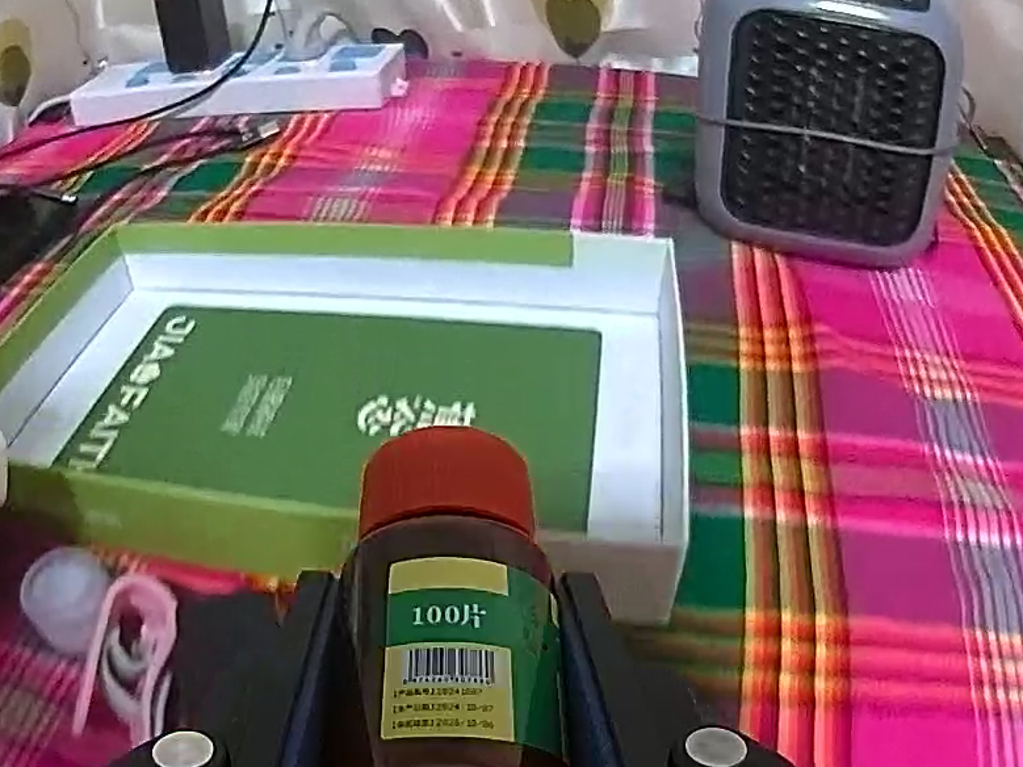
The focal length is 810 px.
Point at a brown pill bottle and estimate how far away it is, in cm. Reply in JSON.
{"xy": [447, 675], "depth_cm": 8.9}
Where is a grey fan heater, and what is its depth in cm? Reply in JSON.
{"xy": [826, 66], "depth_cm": 28.0}
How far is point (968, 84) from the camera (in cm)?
46.4
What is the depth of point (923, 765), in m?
0.162
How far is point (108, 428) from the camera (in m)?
0.280
